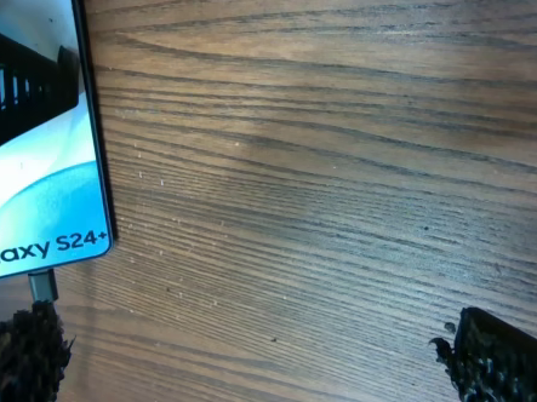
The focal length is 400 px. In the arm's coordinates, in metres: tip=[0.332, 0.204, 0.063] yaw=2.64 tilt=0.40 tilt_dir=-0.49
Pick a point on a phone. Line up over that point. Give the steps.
Phone: at (16, 214)
Spot straight below the gripper: (337, 201)
Offset right in the image ~ -0.161 m
Offset up in the image ~ -0.029 m
Image right, in the arm's axes = (cos(yaw), sin(yaw)) = (cos(2.64), sin(2.64)) = (-0.877, 0.481)
Image up, in the arm's axes = (-sin(yaw), cos(yaw)) = (-0.481, -0.877)
Move = offset right * image right + offset up * image up = -0.161 * (-0.877, 0.481) + (-0.029) * (-0.481, -0.877) = (0.155, -0.052) m
Target = tip + move = (0.332, 0.204) + (0.155, -0.052) = (0.487, 0.152) m
Distance to move = sqrt(0.155**2 + (-0.052)**2) = 0.163 m
Lined up to begin with (within 0.02 m)? 0.163 >= 0.02, so no
